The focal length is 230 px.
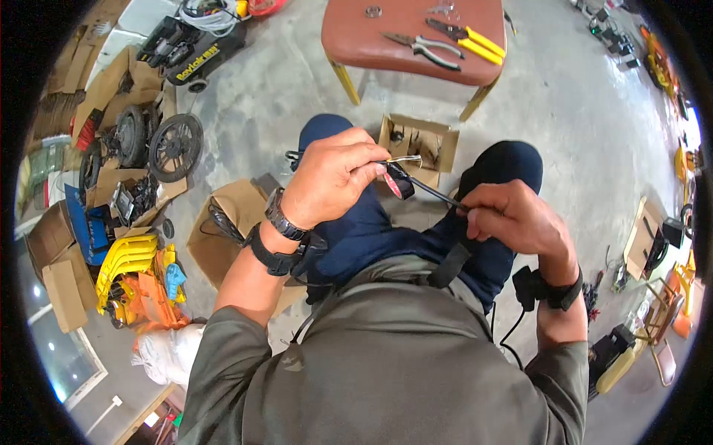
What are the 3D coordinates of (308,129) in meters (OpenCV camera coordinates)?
(-0.108, -0.196, 0.421)

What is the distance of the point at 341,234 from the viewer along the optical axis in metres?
0.400

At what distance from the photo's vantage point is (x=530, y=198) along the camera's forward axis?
189 mm

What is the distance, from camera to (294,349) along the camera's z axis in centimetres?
23.1

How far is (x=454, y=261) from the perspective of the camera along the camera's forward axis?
0.334 metres

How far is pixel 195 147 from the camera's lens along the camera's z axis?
2.950ft

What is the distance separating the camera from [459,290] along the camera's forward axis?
1.080 feet

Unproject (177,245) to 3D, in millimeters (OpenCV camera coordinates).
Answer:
(-1276, 134, 1190)

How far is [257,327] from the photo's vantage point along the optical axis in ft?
0.858

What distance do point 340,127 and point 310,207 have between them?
0.252 meters

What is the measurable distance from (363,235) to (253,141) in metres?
0.795

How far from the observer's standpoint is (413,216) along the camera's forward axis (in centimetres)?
83.0

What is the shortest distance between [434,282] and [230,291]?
0.298m

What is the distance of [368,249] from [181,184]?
46.79 inches

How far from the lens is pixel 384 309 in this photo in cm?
27.3

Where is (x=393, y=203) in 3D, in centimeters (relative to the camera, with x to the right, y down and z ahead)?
(11.3, -8.5, 82.9)
